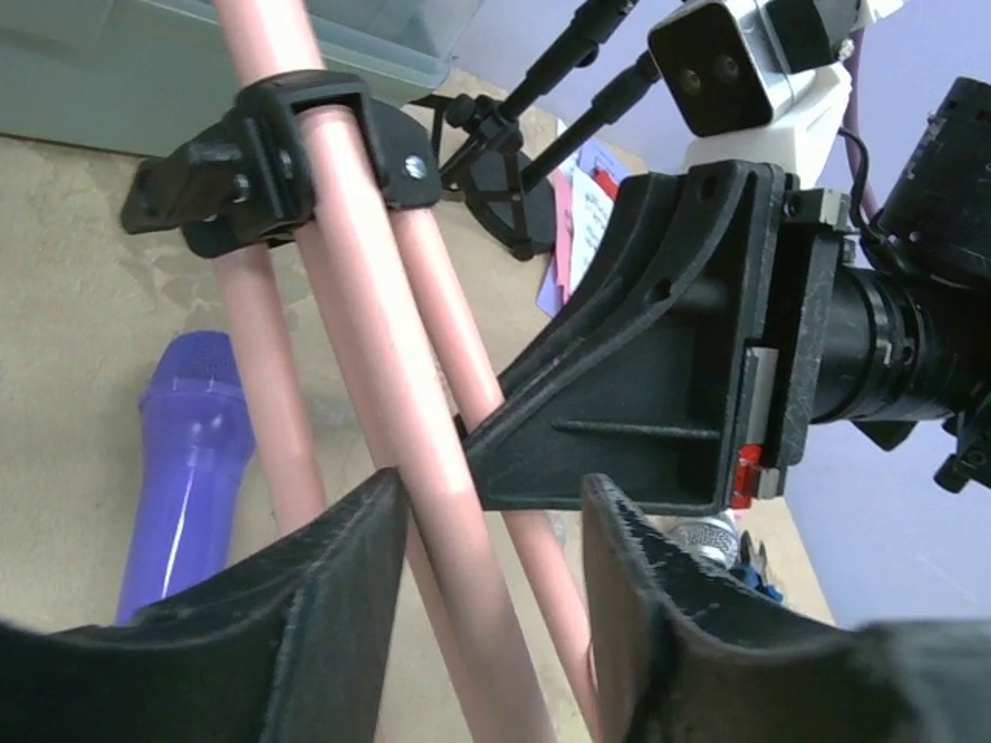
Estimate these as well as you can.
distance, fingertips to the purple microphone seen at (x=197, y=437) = 16.3 cm.
